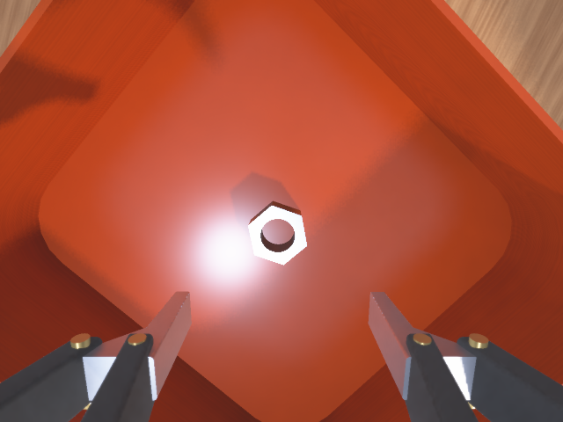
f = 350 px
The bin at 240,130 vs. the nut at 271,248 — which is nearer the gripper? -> The nut.
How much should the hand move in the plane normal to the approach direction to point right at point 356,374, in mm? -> Right 53 mm; down 102 mm.
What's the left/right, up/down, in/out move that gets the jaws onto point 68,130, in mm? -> Left 116 mm; up 63 mm; forward 80 mm.
